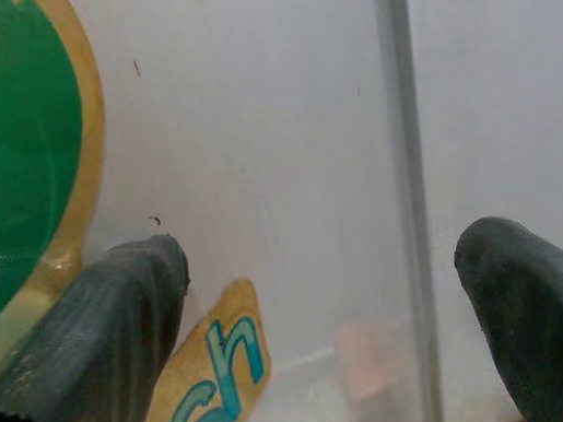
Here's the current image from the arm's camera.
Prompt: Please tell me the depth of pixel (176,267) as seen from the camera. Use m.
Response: About 0.095 m.

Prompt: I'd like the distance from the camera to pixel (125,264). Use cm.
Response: 7.9 cm from the camera.

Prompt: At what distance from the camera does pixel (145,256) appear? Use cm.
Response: It's roughly 8.5 cm from the lens.

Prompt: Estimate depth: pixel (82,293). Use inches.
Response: Its depth is about 2.7 in.

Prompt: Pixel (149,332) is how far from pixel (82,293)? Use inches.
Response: I get 0.6 in.

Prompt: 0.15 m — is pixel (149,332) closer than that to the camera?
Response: Yes

